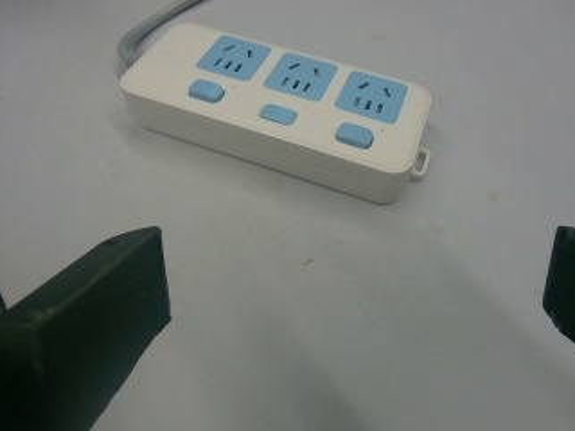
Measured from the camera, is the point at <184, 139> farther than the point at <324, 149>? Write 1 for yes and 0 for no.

1

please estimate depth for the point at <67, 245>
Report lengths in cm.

19.8cm

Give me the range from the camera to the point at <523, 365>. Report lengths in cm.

16.1cm

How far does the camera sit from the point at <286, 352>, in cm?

16.8cm

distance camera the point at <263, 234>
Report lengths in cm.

19.9cm

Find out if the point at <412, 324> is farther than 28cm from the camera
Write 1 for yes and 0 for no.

0

